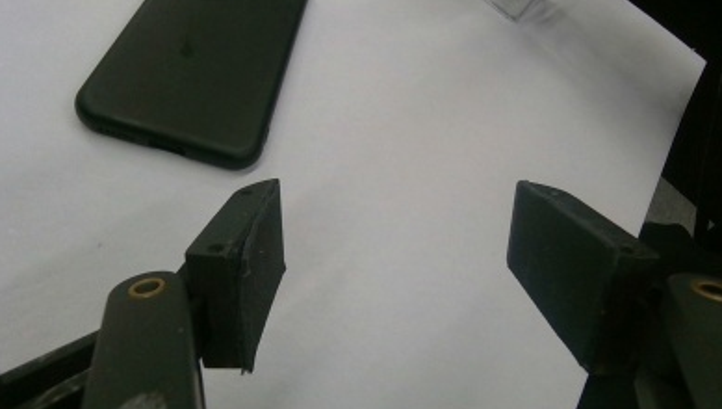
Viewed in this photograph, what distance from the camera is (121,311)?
62 millimetres

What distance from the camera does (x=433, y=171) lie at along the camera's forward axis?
8.89 inches

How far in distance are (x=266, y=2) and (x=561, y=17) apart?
11.87 inches

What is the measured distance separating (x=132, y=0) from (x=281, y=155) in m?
0.119

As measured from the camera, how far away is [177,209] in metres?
0.163

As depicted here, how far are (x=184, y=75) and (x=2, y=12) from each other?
85 mm

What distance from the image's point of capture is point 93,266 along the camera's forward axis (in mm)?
142

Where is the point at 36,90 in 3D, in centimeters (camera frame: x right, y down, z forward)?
(-13.7, -4.8, 16.7)

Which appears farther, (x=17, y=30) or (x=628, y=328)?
(x=17, y=30)

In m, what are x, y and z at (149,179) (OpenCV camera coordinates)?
(-0.088, -0.010, 0.165)

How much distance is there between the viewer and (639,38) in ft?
1.413

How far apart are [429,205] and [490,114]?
100mm

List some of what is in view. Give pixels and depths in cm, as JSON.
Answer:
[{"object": "phone", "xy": [195, 69], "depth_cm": 19.0}]

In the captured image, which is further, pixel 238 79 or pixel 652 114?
pixel 652 114

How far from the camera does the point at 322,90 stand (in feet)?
0.746

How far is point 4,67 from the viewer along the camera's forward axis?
16.7cm

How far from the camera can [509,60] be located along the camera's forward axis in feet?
1.035

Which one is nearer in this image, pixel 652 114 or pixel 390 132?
pixel 390 132
